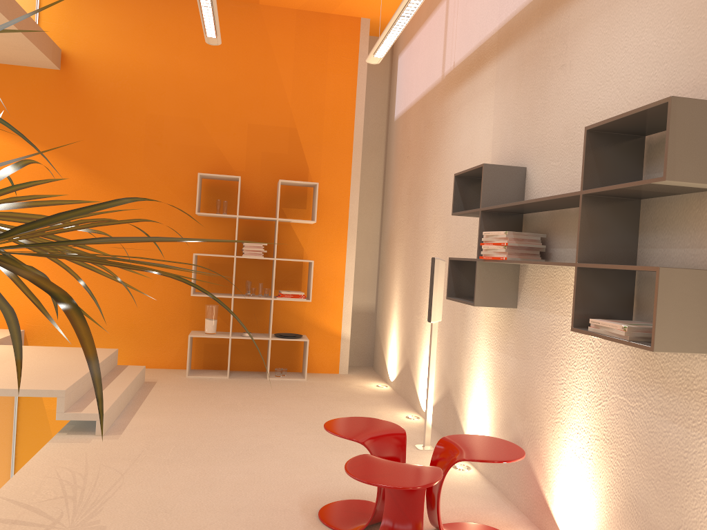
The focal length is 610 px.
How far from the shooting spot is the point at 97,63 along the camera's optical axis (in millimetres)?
6138

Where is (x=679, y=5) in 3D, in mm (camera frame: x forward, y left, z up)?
(2240, -1193, 948)

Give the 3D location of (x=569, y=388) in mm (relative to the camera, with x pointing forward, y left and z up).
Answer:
(2833, -998, -570)

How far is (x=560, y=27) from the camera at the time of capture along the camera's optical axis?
3.12 meters

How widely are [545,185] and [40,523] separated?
2911 mm

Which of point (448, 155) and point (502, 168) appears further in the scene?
point (448, 155)

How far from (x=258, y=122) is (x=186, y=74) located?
87 centimetres

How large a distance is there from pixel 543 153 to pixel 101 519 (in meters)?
2.82

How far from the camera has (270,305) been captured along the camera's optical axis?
6.27m

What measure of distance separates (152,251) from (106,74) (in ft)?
6.00

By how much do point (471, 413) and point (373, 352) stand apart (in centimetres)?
326

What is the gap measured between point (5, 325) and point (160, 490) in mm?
3780

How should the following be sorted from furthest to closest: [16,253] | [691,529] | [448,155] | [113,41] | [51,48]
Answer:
[113,41]
[51,48]
[448,155]
[691,529]
[16,253]

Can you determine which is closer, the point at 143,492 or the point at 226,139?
the point at 143,492

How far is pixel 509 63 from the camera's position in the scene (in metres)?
3.73

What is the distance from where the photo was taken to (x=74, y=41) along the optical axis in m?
6.09

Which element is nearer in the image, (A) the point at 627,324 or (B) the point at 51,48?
(A) the point at 627,324

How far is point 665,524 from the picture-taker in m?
2.15

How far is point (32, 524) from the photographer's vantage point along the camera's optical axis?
2.74m

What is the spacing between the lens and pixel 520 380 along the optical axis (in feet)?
10.9

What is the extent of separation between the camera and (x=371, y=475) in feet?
7.76

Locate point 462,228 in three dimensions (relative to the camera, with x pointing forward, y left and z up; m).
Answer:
(4.37, -0.78, 0.26)

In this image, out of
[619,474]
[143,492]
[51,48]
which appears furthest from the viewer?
[51,48]
